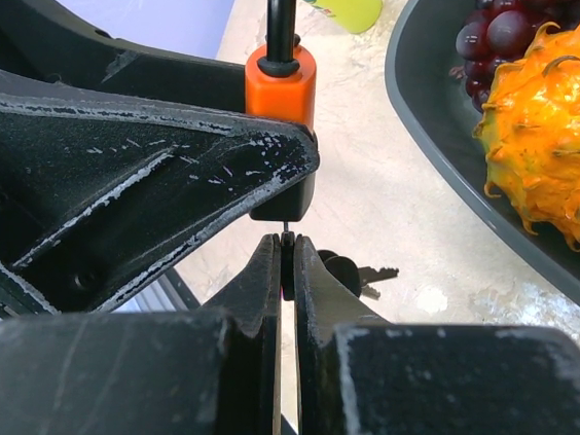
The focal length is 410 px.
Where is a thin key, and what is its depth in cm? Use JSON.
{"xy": [368, 275], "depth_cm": 32.4}
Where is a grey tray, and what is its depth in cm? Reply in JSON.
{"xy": [430, 100], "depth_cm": 27.1}
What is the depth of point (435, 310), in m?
0.276
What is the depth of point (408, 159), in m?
0.315
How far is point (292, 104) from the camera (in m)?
0.102
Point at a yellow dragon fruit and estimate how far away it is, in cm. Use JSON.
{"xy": [544, 131], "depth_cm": 14.9}
